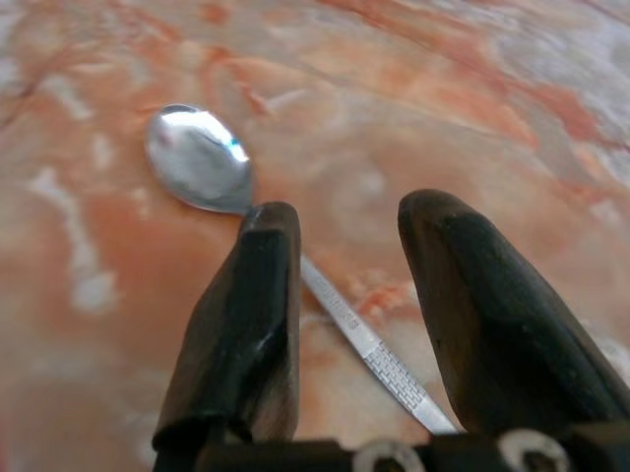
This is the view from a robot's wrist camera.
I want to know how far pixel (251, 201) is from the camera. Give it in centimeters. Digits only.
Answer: 18.5
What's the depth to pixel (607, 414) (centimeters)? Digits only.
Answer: 5.9
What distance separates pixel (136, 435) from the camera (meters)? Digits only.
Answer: 0.125
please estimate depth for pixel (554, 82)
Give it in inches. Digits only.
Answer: 12.1
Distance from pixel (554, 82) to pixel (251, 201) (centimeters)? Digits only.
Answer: 27.0
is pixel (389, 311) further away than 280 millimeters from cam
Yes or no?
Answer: no
